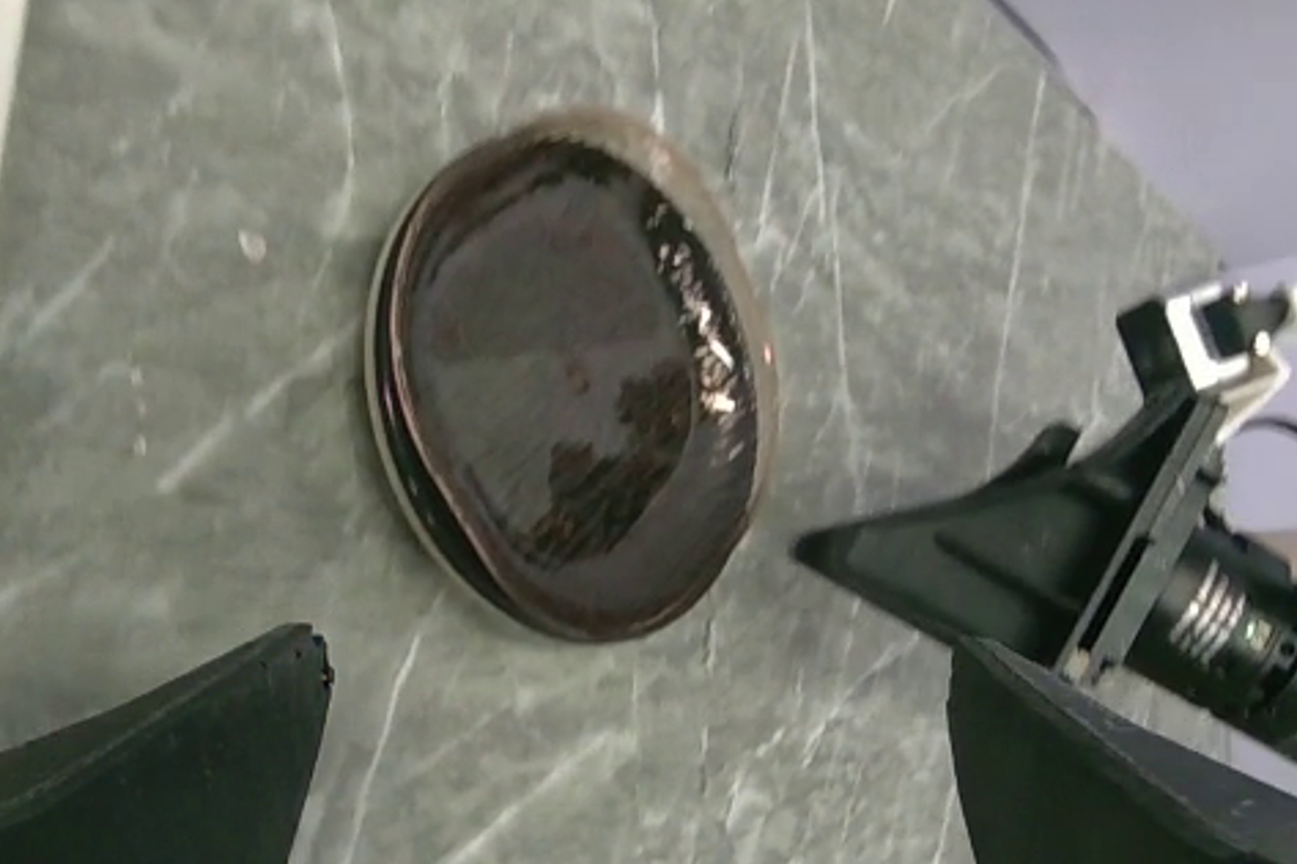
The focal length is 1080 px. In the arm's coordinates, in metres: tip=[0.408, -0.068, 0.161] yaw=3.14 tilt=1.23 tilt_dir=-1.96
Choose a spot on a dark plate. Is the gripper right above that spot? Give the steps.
Dark plate: at (574, 377)
Where the gripper would land: (192, 677)
Gap right in the image ≈ 0.098 m
Gap up in the image ≈ 0.093 m
Image right, in the arm's axes = (cos(yaw), sin(yaw)) = (cos(3.14), sin(3.14)) = (-1.000, 0.002)
Image up, in the arm's axes = (-sin(yaw), cos(yaw)) = (-0.002, -1.000)
Move = gap right * image right + gap up * image up = 0.098 * (-1.000, 0.002) + 0.093 * (-0.002, -1.000) = (-0.098, -0.093) m
Goal = tip + move = (0.408, -0.068) + (-0.098, -0.093) = (0.310, -0.161) m
Length of the move = sqrt((-0.098)^2 + (-0.093)^2) = 0.135 m
Lined up (within 0.02 m)? 0.135 >= 0.02, so no
